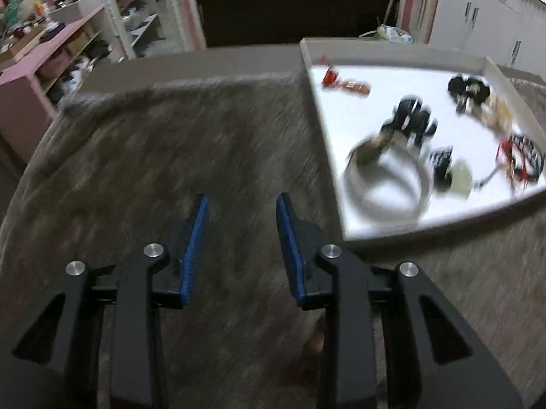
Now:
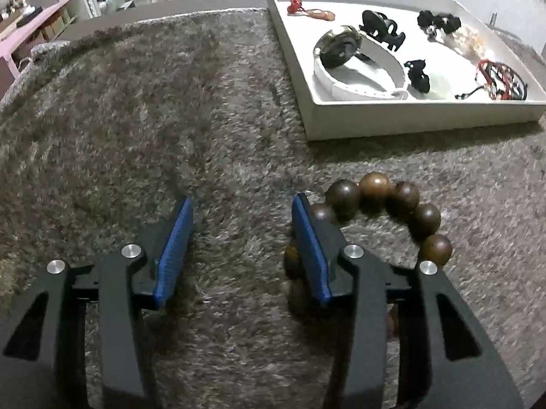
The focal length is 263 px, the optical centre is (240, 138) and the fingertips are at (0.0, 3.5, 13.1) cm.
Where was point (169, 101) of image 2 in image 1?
[209, 197]
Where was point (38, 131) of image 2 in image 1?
[79, 209]
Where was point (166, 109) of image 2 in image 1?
[206, 206]
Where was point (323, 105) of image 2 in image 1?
[354, 233]
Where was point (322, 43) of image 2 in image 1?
[358, 150]
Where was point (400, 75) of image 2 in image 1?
[426, 179]
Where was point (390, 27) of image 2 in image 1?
[423, 121]
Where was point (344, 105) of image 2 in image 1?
[372, 232]
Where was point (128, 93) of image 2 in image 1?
[167, 181]
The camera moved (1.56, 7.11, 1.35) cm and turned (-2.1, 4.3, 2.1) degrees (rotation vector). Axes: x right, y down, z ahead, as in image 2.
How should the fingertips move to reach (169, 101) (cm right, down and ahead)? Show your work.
Same point in image 1: (209, 197)
Lens distortion: small
Corrected for the turn = (209, 197) rotated by (2.1, -4.3, -2.1) degrees = (191, 189)
Shift in y = 189 − 101 = 88 px
Pixels from centre = 189 − 138 = 51 px
Depth = (focal length × move down − pixels from centre × move ahead) / shift = (263 × 7.11 − 51 × 1.35) / 88 = (1869.93 − 68.85) / 88 = 1801.08 / 88 = 20.5 cm
Right of the camera ≈ -5.7 cm
Down from the camera ≈ -3.0 cm
Offset = (right, down, depth) − fingertips = (-5.7, -3.0, 20.5) − (0.0, 3.5, 13.1) = (-5.7, -6.5, 7.4) cm
Would closing now pinch that exact spot? no
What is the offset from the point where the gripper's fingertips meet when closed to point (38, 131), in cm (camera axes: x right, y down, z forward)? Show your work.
Same point in image 1: (79, 209)
Lens distortion: too large to triangulate
Estimated depth ≈ 18.7 cm
Right of the camera ≈ -18.4 cm
Down from the camera ≈ -0.6 cm
Offset = (right, down, depth) − fingertips = (-18.4, -0.6, 18.7) − (0.0, 3.5, 13.1) = (-18.4, -4.1, 5.6) cm
Would closing now pinch that exact spot? no
